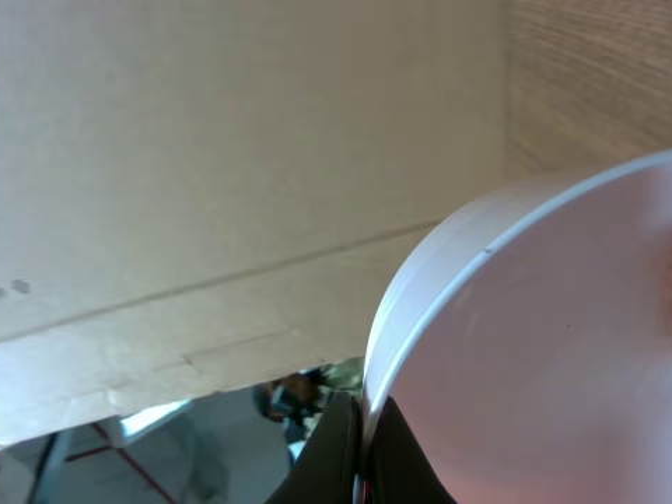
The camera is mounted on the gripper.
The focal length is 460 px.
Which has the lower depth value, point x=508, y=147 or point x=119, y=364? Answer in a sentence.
In the depth comparison of point x=508, y=147 and point x=119, y=364, the closer one is point x=508, y=147.

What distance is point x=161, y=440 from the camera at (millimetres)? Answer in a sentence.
Seen from the camera, point x=161, y=440 lies at a depth of 2309 millimeters.

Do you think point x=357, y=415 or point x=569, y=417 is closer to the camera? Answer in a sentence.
Of point x=357, y=415 and point x=569, y=417, the shallower in depth is point x=357, y=415.

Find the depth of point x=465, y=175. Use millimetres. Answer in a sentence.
By my estimate, point x=465, y=175 is 400 millimeters from the camera.

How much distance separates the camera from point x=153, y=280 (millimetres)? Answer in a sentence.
In this image, the depth of point x=153, y=280 is roughly 406 millimeters.

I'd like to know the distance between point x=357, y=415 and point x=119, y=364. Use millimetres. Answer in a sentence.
The distance separating point x=357, y=415 and point x=119, y=364 is roughly 429 millimeters.

